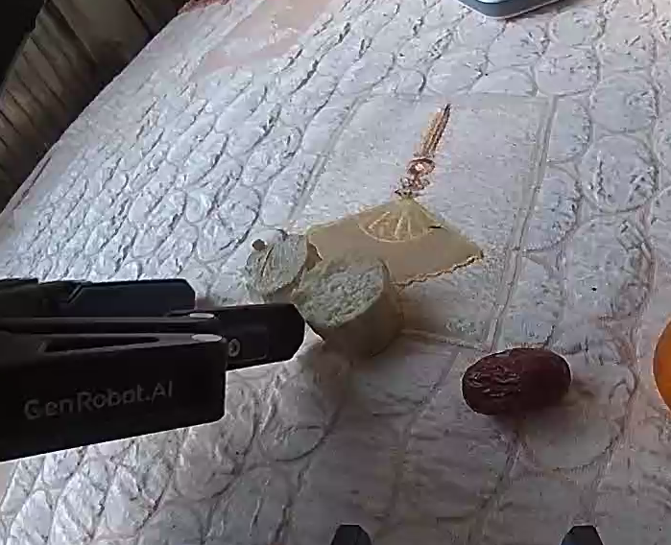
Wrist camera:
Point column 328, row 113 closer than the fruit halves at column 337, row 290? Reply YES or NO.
NO
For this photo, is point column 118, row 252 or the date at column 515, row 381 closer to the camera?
date at column 515, row 381
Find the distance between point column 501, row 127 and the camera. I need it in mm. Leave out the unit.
242
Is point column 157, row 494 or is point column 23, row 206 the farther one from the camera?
point column 23, row 206
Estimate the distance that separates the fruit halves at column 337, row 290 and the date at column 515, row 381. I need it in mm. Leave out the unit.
68
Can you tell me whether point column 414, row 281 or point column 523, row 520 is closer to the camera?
point column 523, row 520
